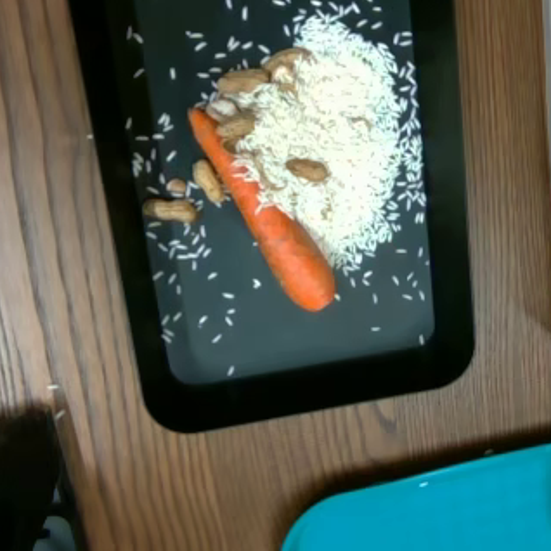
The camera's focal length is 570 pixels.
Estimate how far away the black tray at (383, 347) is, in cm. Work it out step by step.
True size: about 20.5 cm
Edges: (105, 184), (461, 160)
Size in the image = sqrt((461 - 105)^2 + (184 - 160)^2) = 357 px
Distance = focal length * true size / size in the image = 570 * 20.5 / 357 = 32.7 cm
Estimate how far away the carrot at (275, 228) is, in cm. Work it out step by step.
True size: about 12.7 cm
Edges: (202, 111), (325, 308)
Size in the image = sqrt((325 - 202)^2 + (308 - 111)^2) = 232 px
Distance = focal length * true size / size in the image = 570 * 12.7 / 232 = 31.2 cm
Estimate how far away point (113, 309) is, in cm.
32.1
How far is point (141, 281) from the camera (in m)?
0.317
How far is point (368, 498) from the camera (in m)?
0.373
